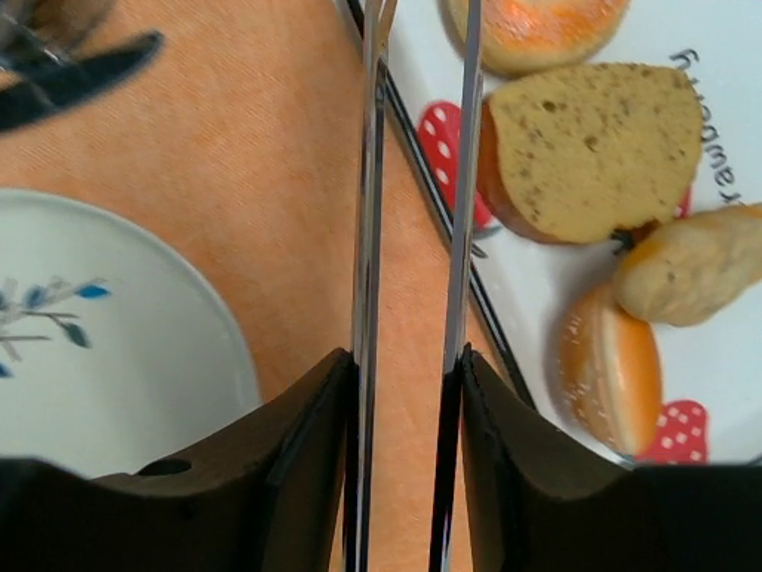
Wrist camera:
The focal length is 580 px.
Which half of the photo should I crop off to remove the roll, left or right?
Right
If this photo were rotated 180 degrees, which would then sit nearer the top edge, the bun or the roll?
The bun
From the middle of the image, which direction, left or right, should a sideways sweep go so that it reaches the border having never met the bun?
Left
